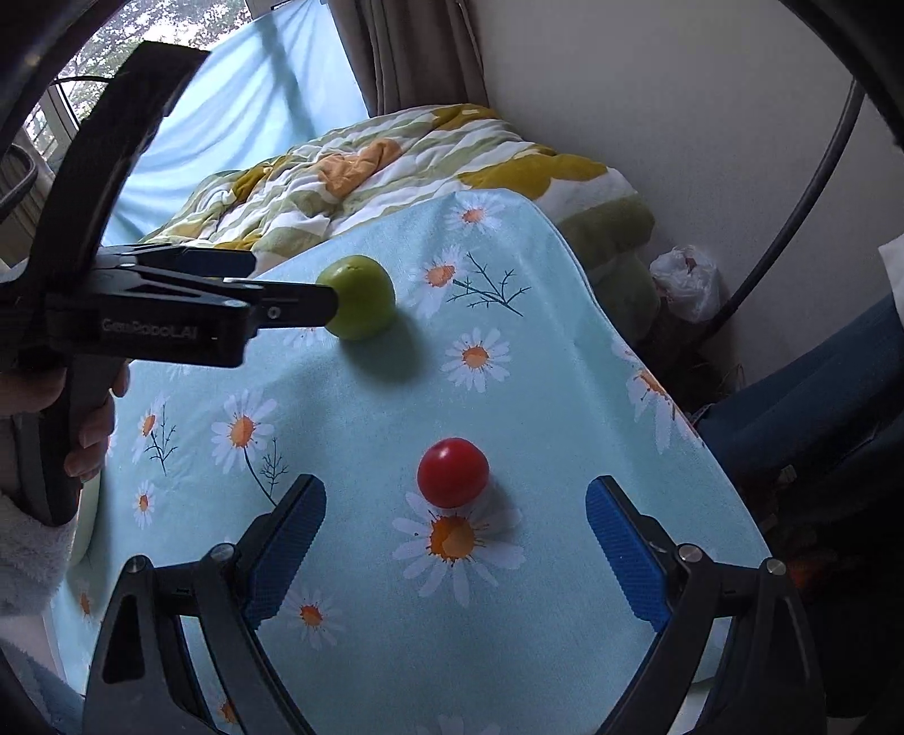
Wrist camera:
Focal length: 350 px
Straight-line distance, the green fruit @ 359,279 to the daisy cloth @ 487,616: 190 mm.
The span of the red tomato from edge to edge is 30 mm.
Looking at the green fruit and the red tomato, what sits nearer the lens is the red tomato.
